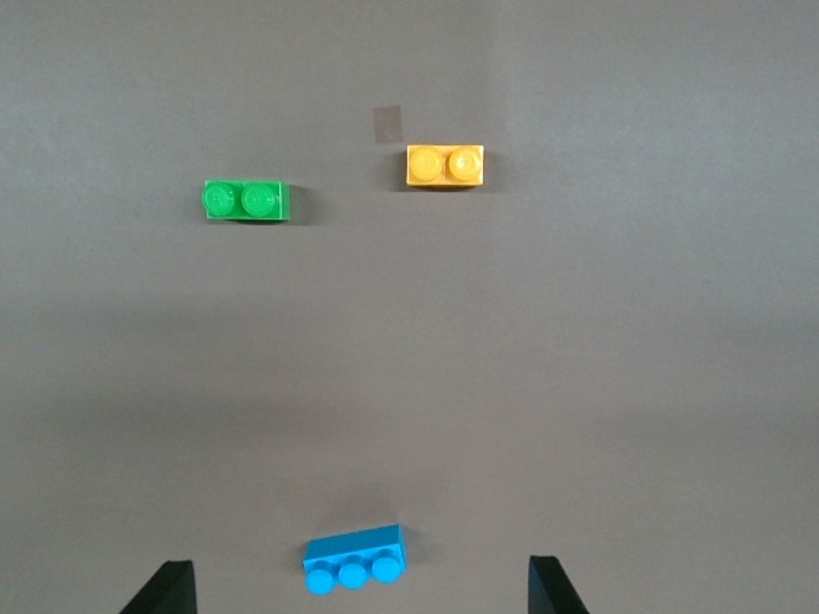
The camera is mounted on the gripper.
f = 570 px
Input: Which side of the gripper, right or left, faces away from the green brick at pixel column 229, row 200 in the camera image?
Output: right
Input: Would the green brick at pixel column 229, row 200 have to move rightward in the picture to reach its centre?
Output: yes
